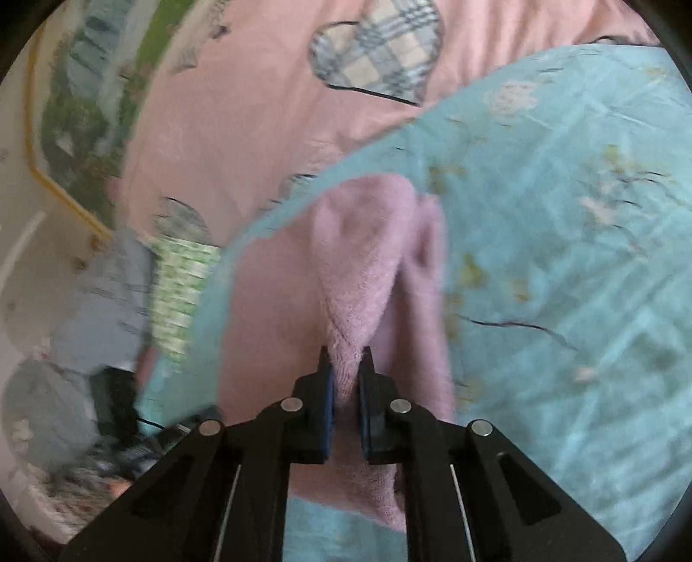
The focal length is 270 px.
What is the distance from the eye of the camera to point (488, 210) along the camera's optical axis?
0.19 meters

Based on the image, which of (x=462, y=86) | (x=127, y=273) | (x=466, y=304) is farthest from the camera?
(x=127, y=273)

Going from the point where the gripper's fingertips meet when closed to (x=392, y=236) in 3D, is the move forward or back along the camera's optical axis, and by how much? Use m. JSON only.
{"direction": "forward", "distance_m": 0.037}

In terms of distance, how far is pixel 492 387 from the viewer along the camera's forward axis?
0.433ft

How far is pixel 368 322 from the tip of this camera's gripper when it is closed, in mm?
22

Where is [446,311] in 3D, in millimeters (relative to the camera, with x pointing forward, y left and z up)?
(192, -79, -19)

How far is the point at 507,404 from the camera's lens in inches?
4.66

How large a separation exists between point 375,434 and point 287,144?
425 mm

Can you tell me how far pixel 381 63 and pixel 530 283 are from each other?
328mm

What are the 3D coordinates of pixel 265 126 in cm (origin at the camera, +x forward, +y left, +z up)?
(35.2, 12.1, 25.1)

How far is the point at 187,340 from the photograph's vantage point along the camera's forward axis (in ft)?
1.96

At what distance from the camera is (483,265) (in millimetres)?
178

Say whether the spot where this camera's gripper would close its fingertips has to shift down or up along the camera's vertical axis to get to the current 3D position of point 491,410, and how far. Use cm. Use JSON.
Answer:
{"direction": "down", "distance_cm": 3.4}

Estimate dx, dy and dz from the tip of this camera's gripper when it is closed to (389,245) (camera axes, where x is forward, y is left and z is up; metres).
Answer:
(0.033, -0.027, 0.062)

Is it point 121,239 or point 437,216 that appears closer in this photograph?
point 437,216

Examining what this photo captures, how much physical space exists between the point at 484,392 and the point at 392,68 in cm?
38.0

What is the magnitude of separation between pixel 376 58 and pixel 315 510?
0.51m

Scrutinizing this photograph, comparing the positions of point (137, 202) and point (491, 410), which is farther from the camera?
point (137, 202)

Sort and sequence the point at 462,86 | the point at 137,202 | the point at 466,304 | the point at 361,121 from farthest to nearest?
the point at 137,202 > the point at 361,121 > the point at 462,86 > the point at 466,304

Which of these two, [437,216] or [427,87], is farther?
[427,87]

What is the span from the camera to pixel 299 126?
352 mm

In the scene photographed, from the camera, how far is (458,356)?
165mm

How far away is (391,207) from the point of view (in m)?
0.18

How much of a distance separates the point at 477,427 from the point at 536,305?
11.4 cm

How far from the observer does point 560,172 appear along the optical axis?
13.9cm

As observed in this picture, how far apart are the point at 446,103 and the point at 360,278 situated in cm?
28.1

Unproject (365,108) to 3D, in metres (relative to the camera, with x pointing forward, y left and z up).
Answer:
(0.322, -0.032, 0.255)
